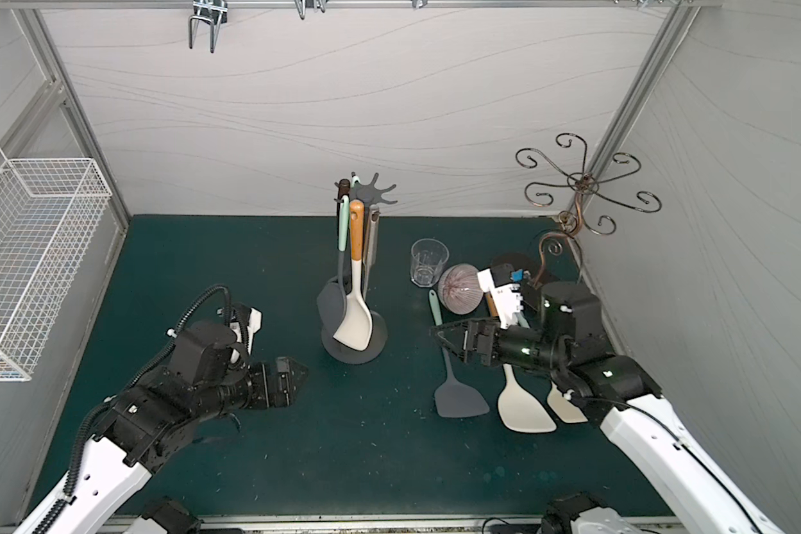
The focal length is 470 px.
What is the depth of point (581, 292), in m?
0.588
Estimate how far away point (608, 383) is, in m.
0.535
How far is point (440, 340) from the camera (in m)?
0.700
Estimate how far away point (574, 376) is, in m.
0.563
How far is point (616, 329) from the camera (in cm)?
108.2
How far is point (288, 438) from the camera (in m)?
0.872
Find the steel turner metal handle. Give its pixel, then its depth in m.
(372, 220), 0.706 m
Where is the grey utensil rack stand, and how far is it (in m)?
(369, 193), 0.715 m
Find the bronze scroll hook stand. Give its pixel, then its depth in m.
(574, 175), 0.867 m
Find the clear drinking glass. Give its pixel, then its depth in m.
(429, 254), 1.104 m
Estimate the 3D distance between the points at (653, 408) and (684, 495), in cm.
8.7
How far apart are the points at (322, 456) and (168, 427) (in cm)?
42.9
